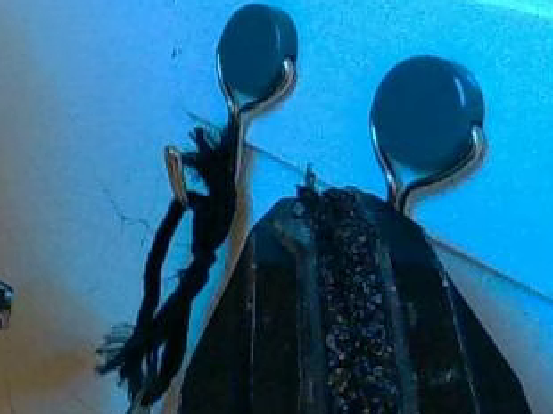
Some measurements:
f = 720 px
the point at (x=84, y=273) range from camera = 17.8 cm
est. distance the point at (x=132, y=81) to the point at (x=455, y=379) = 11.2 cm
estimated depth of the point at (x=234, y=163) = 14.2 cm
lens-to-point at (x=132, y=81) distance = 16.4 cm
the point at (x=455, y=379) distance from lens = 7.7 cm
